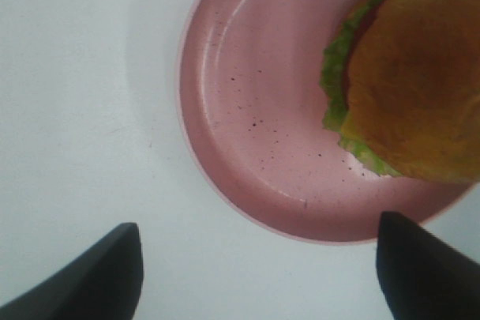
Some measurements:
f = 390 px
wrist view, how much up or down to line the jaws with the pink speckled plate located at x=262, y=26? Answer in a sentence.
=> The pink speckled plate located at x=262, y=26 is 5.8 centimeters up.
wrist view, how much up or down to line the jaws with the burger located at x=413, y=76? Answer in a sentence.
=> The burger located at x=413, y=76 is 4.2 centimeters up.
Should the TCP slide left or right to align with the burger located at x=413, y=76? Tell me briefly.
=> Right, no doubt.
